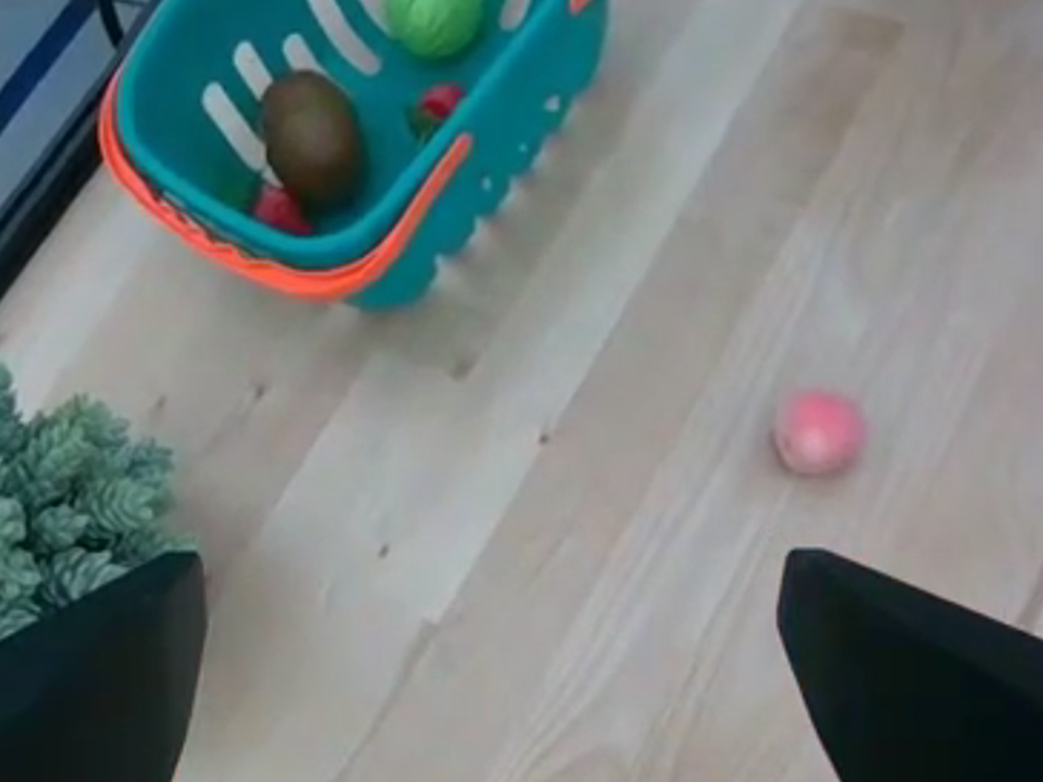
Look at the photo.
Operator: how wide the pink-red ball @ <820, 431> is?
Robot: 3.2 cm
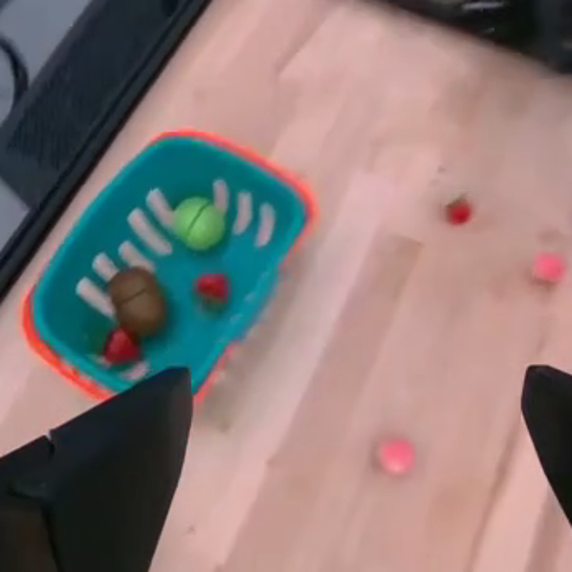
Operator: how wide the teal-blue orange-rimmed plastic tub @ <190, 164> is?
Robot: 16.4 cm
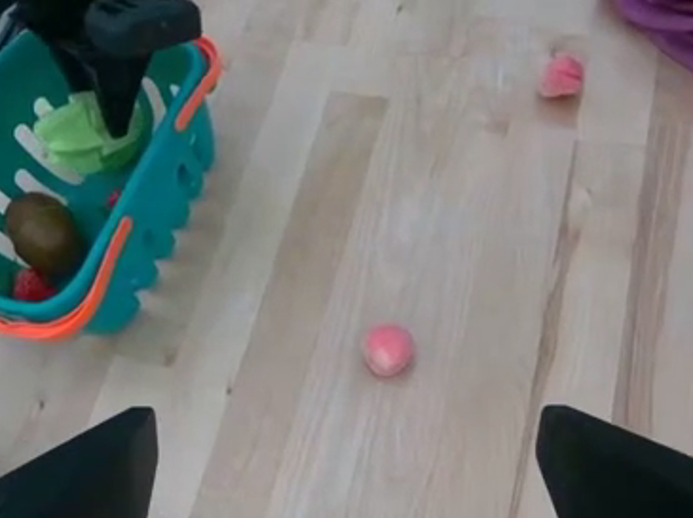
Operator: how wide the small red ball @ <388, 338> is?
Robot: 3.1 cm
